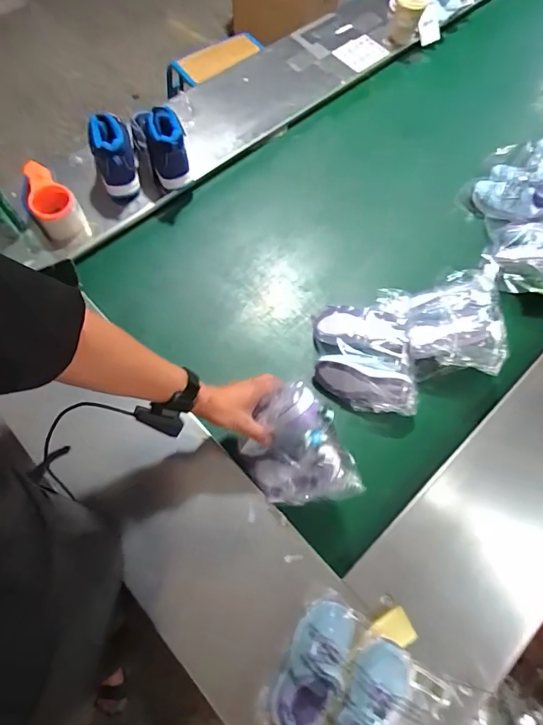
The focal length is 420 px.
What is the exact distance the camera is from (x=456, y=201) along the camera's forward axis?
98.0cm

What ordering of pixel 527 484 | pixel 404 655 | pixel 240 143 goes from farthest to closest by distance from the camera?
pixel 240 143 > pixel 527 484 > pixel 404 655

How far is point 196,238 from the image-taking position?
91.6 cm

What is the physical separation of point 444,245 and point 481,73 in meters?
0.65

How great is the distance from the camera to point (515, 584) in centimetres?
70.2

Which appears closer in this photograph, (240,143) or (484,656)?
(484,656)

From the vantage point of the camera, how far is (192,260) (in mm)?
889

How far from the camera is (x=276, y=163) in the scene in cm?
103.5

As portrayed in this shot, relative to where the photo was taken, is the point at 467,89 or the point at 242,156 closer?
the point at 242,156

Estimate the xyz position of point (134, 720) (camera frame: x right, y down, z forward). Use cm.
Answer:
(-38.4, 100.5, 117.0)

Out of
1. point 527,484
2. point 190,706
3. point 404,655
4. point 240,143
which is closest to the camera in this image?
point 404,655

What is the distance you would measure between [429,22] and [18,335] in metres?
1.40

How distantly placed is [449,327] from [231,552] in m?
0.55

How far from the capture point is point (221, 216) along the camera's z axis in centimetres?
95.6

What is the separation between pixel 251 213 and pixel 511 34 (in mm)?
996

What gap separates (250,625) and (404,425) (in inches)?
16.35

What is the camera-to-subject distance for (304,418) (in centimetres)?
61.0

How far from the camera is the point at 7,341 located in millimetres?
370

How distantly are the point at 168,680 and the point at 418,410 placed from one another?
1.00 meters

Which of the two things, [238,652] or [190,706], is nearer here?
[238,652]

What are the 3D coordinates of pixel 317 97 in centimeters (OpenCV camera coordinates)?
(12.0, -69.4, 109.1)

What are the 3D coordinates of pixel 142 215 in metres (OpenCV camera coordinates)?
(-0.282, -0.321, 0.912)

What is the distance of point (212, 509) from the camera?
675 mm
